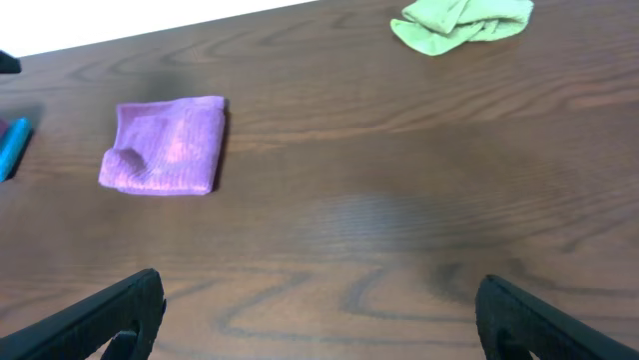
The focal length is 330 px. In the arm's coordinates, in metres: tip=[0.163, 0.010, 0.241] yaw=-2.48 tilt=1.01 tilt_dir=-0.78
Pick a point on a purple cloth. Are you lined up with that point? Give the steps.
Purple cloth: at (161, 159)
Where the gripper would land, going straight down: (368, 357)
Error right in the picture ≈ -0.267 m
Error up in the picture ≈ 0.242 m
Picture right, in the arm's axes = (cos(yaw), sin(yaw)) = (cos(-2.48), sin(-2.48)) = (-0.789, -0.614)
Picture up, in the arm's axes = (-sin(yaw), cos(yaw)) = (0.614, -0.789)
Move = error right × picture right + error up × picture up = -0.267 × (-0.789, -0.614) + 0.242 × (0.614, -0.789) = (0.359, -0.027) m
Target = tip + move = (0.163, 0.010) + (0.359, -0.027) = (0.522, -0.017) m
Distance to move = √(0.359² + (-0.027)²) = 0.360 m
Lined up (within 0.02 m)? 0.360 ≥ 0.02, so no
